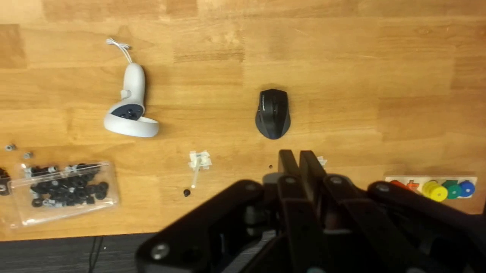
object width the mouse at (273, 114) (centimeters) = 6.9
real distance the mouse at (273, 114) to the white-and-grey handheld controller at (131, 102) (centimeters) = 27.0
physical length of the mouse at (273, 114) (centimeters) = 10.2
